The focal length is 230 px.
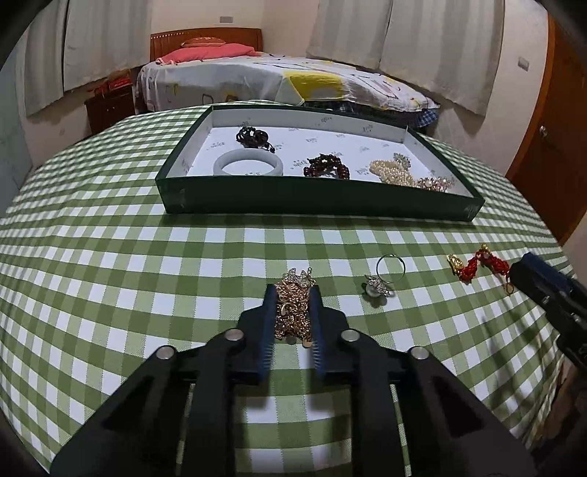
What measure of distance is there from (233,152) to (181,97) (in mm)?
984

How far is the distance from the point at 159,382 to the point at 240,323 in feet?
0.140

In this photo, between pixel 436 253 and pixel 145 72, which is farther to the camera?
pixel 145 72

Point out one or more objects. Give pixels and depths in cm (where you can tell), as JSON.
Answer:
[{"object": "pearl bracelet", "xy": [390, 171]}, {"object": "tangled gold chain", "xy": [298, 278]}, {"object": "shallow green tray", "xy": [315, 202], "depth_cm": 17.3}, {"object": "white bangle", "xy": [248, 167]}, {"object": "pearl flower ring", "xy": [378, 286]}]

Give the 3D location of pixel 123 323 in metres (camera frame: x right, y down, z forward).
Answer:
(-0.102, 0.052, 0.100)

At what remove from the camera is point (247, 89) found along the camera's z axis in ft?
1.764

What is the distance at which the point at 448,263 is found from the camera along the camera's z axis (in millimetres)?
163

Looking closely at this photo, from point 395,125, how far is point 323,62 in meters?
1.622

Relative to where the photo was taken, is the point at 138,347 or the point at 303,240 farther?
the point at 303,240

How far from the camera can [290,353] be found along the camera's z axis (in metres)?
0.107

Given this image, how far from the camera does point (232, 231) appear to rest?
16.1cm

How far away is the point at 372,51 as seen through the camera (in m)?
1.256

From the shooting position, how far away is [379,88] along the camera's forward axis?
0.845 meters

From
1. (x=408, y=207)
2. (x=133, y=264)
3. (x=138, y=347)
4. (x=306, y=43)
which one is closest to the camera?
(x=138, y=347)

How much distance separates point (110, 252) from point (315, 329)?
0.159 meters

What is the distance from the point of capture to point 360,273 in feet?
0.484

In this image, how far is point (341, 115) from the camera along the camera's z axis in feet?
1.021

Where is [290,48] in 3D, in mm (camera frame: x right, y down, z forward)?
(-37, -2051, 1832)
